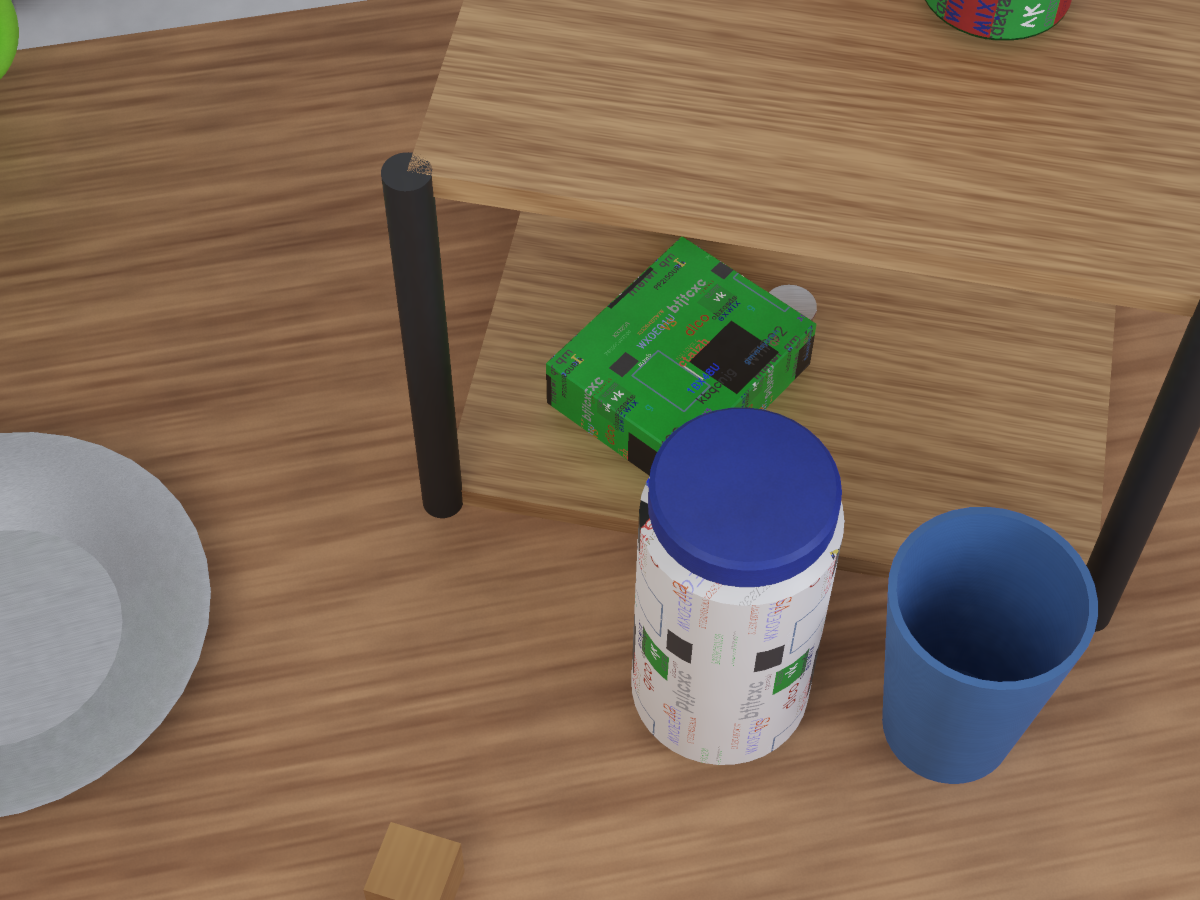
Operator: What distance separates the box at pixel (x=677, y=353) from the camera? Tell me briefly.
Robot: 812 mm or so.
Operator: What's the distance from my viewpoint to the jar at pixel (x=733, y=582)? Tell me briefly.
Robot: 639 mm.
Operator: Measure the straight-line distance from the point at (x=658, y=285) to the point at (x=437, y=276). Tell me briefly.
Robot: 164 mm or so.
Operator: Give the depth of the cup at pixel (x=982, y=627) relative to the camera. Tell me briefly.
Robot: Maybe 750 mm.
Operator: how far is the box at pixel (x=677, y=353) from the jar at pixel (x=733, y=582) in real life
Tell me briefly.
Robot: 191 mm
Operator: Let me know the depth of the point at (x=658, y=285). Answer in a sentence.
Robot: I'd say 831 mm.
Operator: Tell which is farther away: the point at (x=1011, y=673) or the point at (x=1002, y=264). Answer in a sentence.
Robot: The point at (x=1011, y=673) sits farther back.
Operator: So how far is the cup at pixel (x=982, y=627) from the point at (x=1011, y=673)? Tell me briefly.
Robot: approx 21 mm
